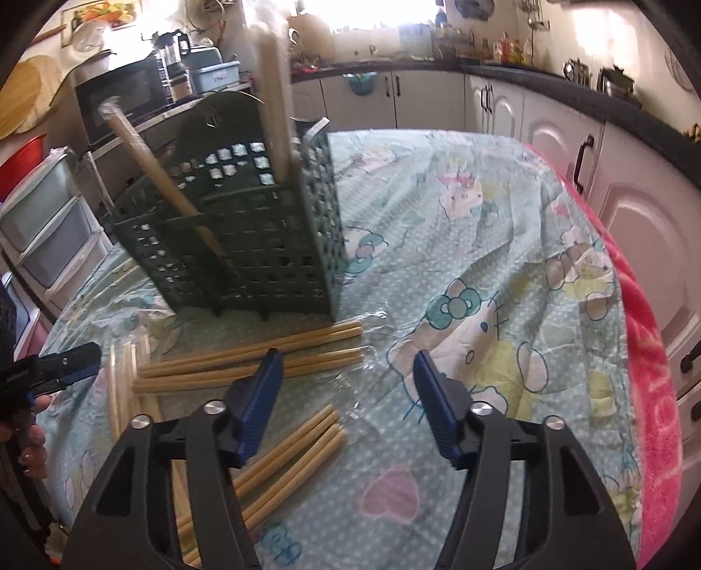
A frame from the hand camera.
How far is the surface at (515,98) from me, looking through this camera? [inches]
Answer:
around 21.7 inches
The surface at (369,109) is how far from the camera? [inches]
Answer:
around 51.1 inches
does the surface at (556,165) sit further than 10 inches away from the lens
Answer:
yes
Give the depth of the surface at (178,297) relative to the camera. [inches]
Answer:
around 8.3 inches
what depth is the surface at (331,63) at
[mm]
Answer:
around 1466 millimetres
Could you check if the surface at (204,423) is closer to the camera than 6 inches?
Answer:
yes
